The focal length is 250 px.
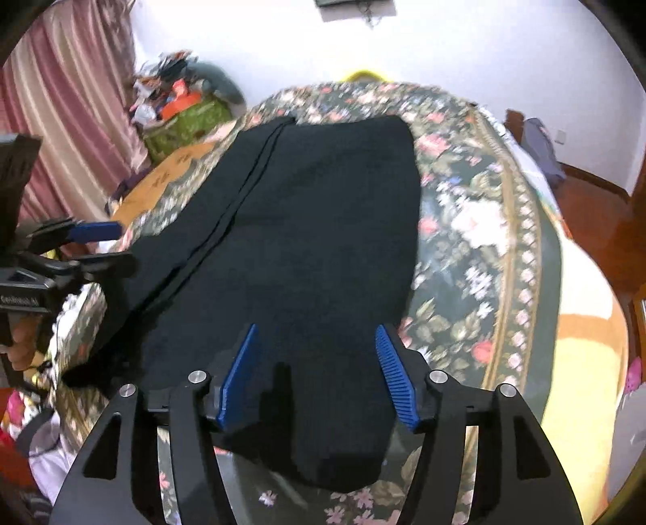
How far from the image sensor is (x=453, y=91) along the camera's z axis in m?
0.977

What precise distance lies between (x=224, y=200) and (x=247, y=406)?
0.211 meters

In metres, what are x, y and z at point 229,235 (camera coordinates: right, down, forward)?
(-0.083, -0.032, 0.231)

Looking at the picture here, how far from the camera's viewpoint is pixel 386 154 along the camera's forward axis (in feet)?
0.798

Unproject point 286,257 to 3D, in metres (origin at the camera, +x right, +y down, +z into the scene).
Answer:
(-0.023, -0.008, 0.201)

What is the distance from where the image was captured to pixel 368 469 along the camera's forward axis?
0.105 meters

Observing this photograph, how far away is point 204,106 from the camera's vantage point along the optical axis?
129.2cm

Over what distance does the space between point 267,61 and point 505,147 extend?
152.1 cm

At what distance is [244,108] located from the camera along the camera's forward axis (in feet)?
4.905

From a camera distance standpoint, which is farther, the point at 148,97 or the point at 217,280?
the point at 148,97

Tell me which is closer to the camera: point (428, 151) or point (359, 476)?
point (359, 476)

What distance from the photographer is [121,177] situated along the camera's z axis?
1.280 m

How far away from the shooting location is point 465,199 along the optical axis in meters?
0.210

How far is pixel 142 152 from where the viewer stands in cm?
141.0

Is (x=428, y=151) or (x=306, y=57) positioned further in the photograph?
(x=306, y=57)

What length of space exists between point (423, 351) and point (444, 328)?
2.6 cm

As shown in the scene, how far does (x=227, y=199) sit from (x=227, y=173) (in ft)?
0.182
